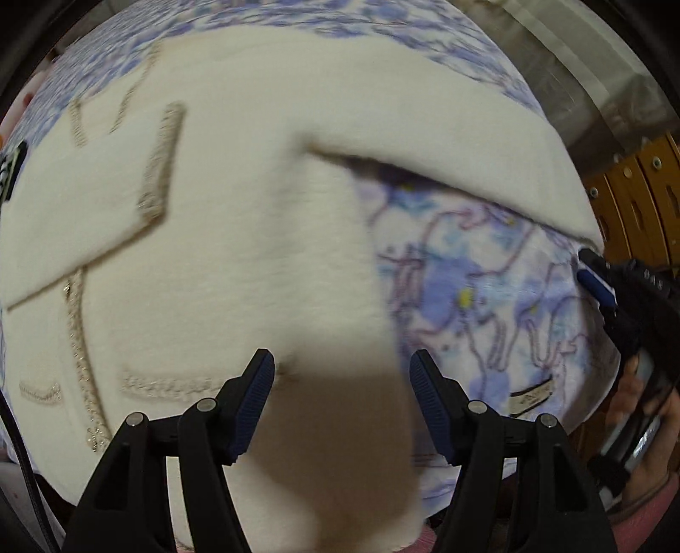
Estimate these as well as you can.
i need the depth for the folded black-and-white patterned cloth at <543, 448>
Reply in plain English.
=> This image doesn't seem to have a folded black-and-white patterned cloth in it.
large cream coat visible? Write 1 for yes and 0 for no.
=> 1
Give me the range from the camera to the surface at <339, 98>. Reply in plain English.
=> Along the camera's viewing axis, the surface at <339, 98> is 16.2 cm out.
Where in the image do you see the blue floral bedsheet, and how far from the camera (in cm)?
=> <476, 289>, 16.4 cm
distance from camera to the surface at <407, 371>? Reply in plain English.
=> In camera coordinates, the surface at <407, 371> has a depth of 15.1 cm.
